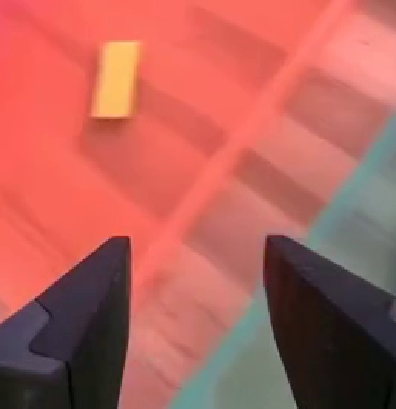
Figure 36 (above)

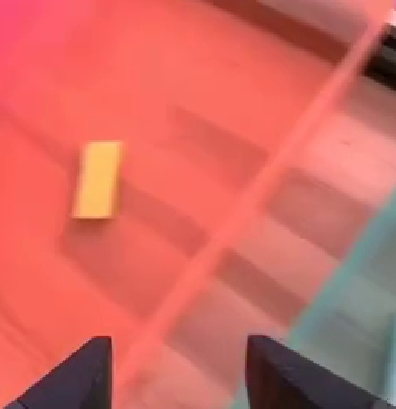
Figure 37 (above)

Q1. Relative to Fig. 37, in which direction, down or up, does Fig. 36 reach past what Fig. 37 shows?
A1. down

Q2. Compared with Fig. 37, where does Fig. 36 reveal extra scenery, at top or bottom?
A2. bottom

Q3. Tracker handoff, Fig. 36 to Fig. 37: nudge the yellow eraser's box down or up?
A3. down

